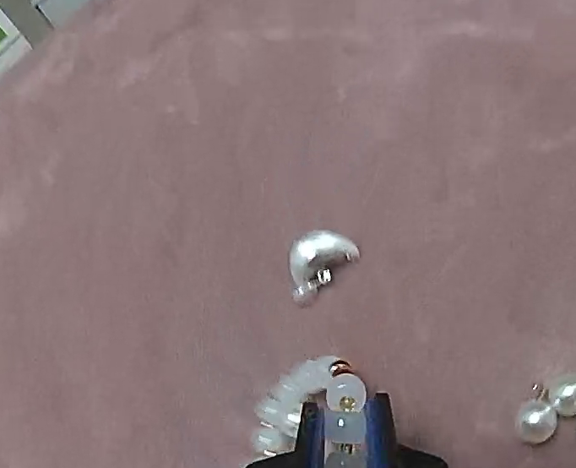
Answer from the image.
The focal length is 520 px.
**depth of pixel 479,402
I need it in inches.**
5.2 inches

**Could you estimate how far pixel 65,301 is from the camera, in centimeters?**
26.1 centimeters

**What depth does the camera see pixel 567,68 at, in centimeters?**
18.6 centimeters

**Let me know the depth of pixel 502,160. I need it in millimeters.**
176 millimeters

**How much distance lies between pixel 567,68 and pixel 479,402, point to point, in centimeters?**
14.4 centimeters

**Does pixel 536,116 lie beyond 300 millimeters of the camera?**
no

